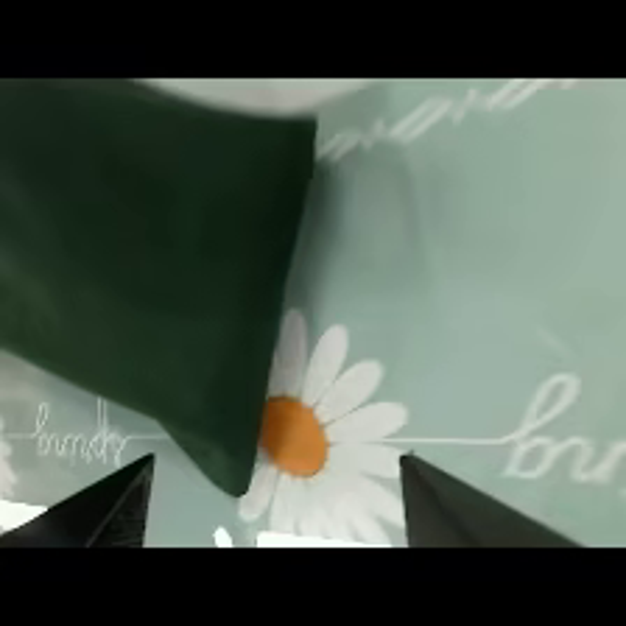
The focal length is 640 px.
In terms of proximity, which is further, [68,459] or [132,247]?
[68,459]

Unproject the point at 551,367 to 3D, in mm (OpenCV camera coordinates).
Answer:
(94, 7, 215)

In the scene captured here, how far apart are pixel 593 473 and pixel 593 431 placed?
0.59 inches

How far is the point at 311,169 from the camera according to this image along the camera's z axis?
25.2 centimetres

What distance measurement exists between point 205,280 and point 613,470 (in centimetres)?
17.6

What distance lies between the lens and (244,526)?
33.7 cm

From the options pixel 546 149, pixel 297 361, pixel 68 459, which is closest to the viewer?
pixel 546 149

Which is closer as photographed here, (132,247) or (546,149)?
(546,149)

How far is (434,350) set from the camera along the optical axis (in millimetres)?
241

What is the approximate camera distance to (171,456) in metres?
0.361

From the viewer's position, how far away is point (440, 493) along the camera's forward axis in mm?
163

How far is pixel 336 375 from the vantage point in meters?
0.272

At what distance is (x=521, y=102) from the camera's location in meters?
0.203

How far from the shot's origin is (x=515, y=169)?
0.682ft

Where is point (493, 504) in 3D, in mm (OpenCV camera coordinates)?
(54, 38, 155)

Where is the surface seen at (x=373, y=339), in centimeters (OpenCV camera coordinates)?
(4.1, -0.3, 25.6)

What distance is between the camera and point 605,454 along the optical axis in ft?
0.692

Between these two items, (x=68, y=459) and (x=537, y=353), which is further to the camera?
(x=68, y=459)

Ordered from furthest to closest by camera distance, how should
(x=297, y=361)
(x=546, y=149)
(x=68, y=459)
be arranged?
1. (x=68, y=459)
2. (x=297, y=361)
3. (x=546, y=149)

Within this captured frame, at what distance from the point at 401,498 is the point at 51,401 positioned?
0.254 m

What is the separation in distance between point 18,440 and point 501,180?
15.12 inches

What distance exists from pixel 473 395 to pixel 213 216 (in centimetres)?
13.0

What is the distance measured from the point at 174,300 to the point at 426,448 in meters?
0.131
